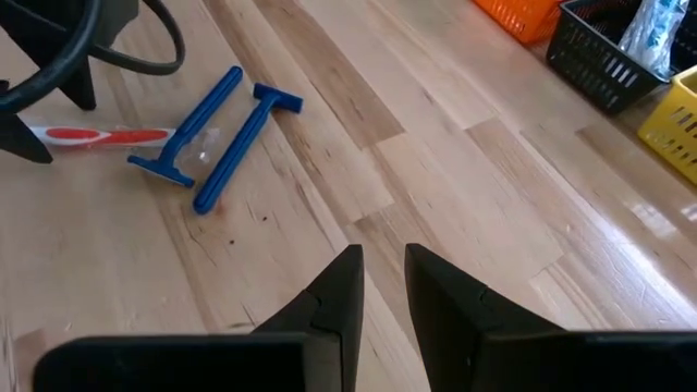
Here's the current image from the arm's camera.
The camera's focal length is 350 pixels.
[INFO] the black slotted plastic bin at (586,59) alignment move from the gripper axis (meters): 0.192 right and 0.060 up
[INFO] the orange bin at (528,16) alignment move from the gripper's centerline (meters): 0.154 right and 0.099 up
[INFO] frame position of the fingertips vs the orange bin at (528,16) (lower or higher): lower
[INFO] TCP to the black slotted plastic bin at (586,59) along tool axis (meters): 0.234
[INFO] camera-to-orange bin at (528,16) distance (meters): 0.334
